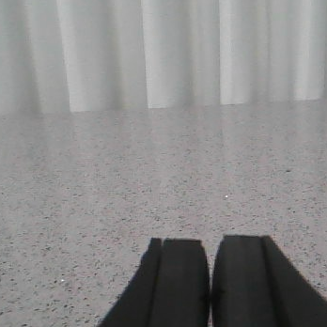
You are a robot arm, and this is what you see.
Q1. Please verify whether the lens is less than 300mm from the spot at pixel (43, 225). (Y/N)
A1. N

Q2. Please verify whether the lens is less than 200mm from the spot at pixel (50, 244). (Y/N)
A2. N

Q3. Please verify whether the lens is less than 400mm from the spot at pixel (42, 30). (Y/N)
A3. N

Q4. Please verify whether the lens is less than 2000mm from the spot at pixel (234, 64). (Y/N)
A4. Y

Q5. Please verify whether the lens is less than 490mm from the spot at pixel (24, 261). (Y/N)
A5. Y

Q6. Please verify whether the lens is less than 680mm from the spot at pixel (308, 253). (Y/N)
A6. Y

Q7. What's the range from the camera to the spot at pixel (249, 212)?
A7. About 382mm

